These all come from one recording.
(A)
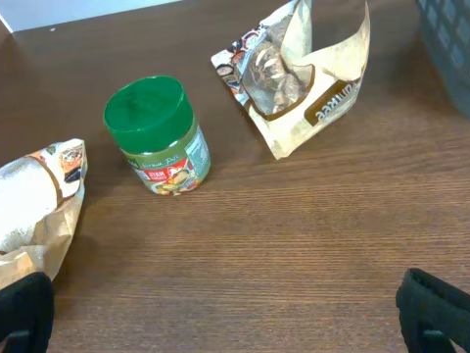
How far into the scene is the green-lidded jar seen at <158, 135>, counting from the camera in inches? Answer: 9.1 inches.
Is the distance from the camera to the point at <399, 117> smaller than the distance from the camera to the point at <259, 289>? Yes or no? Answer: No.
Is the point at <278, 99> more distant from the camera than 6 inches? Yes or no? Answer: Yes.
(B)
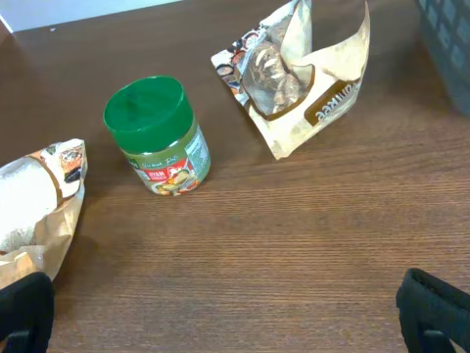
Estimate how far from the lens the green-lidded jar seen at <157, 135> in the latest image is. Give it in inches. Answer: 9.2 inches.
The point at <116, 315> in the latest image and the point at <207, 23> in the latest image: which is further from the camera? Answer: The point at <207, 23> in the latest image.
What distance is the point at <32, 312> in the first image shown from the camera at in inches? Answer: 2.8 inches.
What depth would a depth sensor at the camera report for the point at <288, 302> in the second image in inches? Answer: 8.4 inches.
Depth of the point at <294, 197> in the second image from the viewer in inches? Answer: 10.4 inches.
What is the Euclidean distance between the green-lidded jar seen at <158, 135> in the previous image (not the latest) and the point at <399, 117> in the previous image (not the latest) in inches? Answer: 8.6 inches.
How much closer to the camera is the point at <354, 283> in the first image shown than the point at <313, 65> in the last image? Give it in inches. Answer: 3.4 inches.
